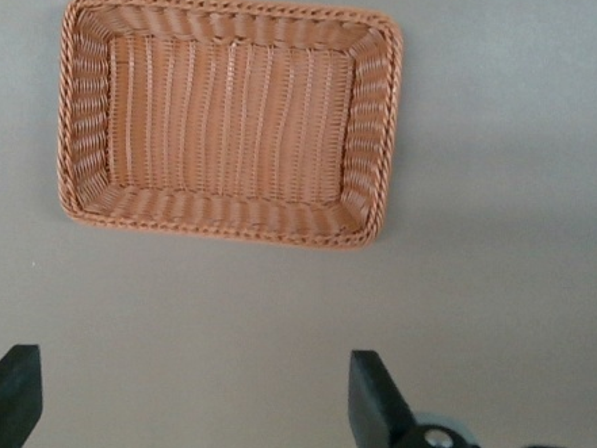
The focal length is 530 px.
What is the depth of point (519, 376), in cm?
63.4
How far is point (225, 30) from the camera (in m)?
0.561
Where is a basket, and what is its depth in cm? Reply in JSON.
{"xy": [219, 117], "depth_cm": 59.6}
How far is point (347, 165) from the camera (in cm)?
59.2
